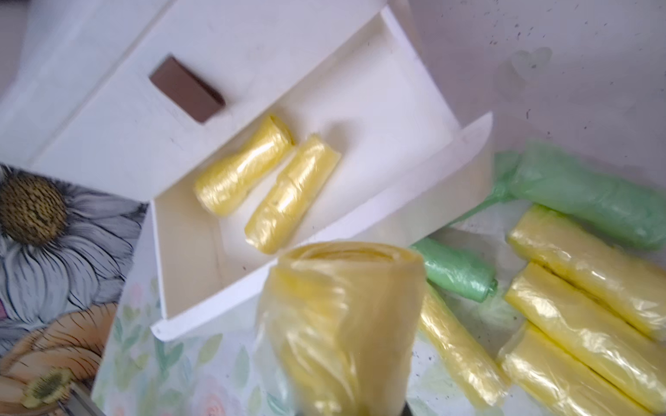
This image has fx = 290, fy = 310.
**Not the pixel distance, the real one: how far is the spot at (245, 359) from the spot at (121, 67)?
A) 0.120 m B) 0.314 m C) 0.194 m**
B

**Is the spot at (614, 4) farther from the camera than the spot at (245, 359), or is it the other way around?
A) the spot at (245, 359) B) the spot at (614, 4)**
A

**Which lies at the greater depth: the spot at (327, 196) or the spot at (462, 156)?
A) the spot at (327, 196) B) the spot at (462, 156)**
A

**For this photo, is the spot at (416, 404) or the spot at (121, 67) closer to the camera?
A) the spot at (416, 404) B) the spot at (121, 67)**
B

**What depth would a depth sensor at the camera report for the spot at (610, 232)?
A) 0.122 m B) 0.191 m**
B

